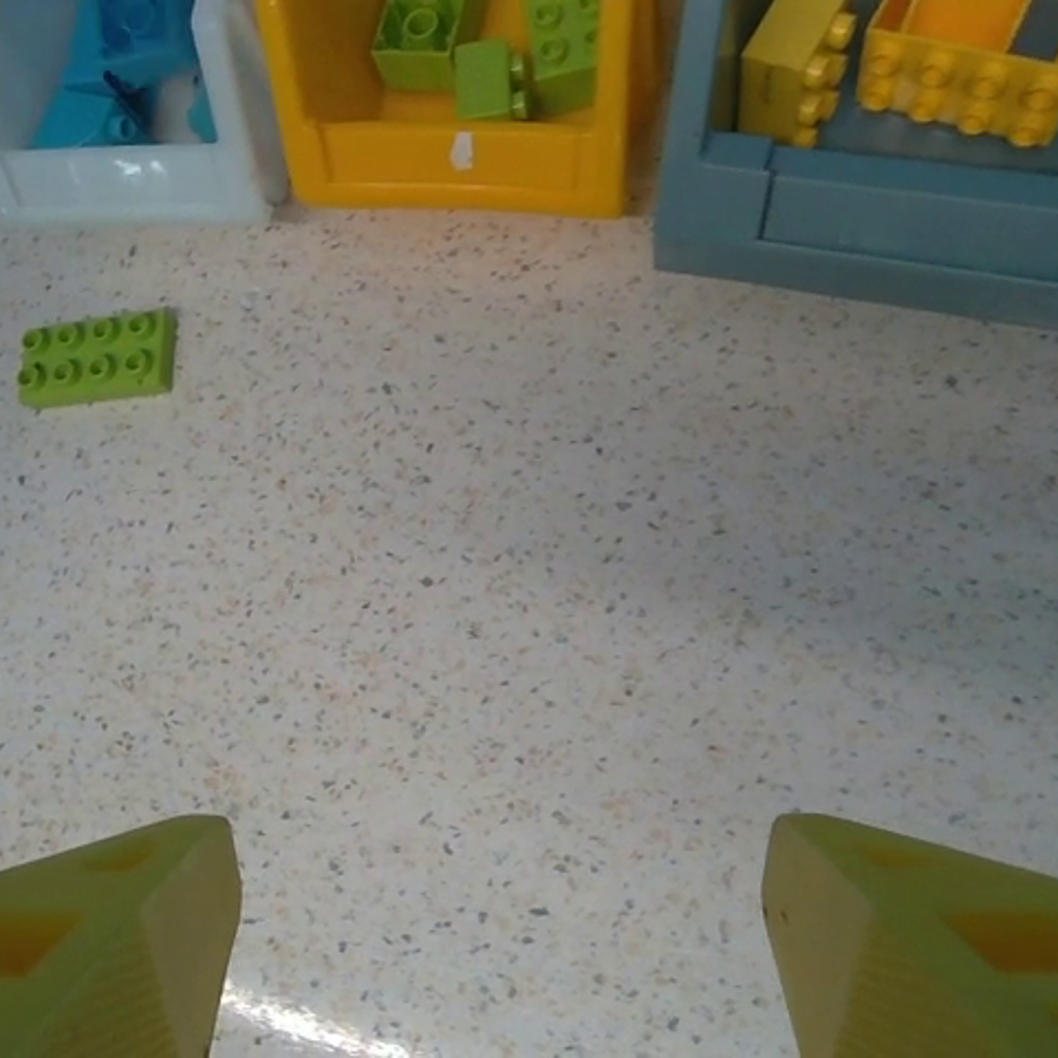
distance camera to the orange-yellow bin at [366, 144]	294 mm
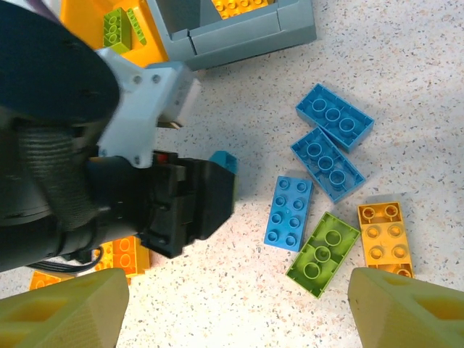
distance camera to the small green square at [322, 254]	233 mm
